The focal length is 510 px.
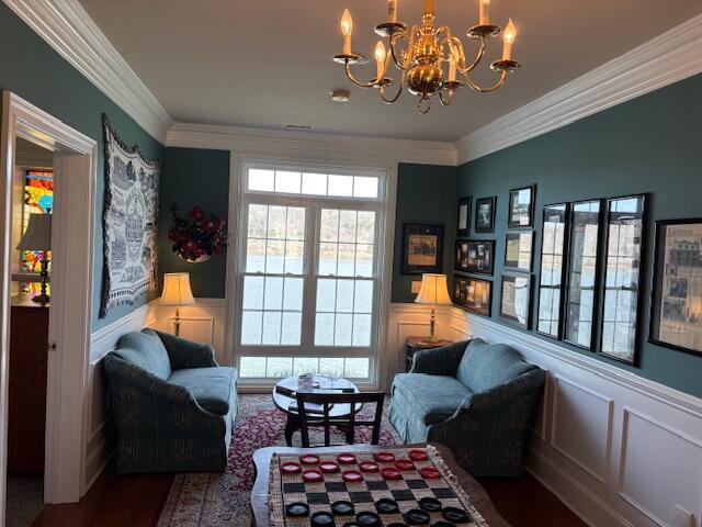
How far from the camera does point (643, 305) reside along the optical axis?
279cm

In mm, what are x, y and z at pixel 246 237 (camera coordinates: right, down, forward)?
(-1106, -272, 5402)

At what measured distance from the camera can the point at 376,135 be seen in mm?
5223

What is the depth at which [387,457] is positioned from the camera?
2246 mm

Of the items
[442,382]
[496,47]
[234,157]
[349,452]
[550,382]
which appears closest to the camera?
[349,452]

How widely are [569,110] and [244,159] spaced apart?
3.16m

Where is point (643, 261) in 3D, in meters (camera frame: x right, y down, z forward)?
(1.60, -0.01, 2.81)

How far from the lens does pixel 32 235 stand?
11.0ft

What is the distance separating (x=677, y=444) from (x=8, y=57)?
3.50m

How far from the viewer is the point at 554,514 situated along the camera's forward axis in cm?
321

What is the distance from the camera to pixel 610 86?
3.10 metres

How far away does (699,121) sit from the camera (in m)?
2.49

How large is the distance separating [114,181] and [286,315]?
2474 millimetres

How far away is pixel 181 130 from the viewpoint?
5113 millimetres

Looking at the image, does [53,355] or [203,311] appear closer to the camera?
[53,355]

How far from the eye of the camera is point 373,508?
1812mm

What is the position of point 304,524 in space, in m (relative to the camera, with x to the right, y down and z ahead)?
(-0.16, 0.87, 1.70)

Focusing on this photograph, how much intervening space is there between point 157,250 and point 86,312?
2114mm

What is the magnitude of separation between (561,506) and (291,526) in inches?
92.7

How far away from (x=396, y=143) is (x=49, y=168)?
329 cm

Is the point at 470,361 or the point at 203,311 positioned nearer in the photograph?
the point at 470,361

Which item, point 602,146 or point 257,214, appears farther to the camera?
point 257,214

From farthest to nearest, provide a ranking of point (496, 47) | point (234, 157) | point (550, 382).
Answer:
point (234, 157)
point (550, 382)
point (496, 47)
